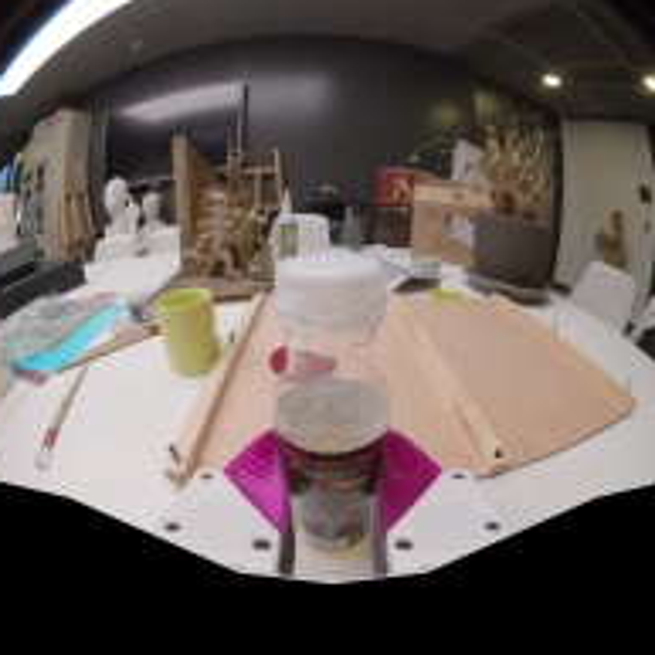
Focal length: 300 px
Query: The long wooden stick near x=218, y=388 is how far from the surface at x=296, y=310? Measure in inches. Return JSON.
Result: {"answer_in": 10.0}
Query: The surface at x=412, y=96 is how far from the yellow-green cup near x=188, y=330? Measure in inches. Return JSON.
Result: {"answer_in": 116.4}
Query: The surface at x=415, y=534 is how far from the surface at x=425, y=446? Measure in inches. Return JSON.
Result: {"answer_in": 8.2}
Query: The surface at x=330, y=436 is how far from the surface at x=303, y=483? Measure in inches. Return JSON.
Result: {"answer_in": 1.2}
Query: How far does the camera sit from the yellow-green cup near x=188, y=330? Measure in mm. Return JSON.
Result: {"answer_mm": 332}
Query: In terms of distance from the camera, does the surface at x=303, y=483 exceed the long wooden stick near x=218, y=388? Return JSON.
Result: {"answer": false}
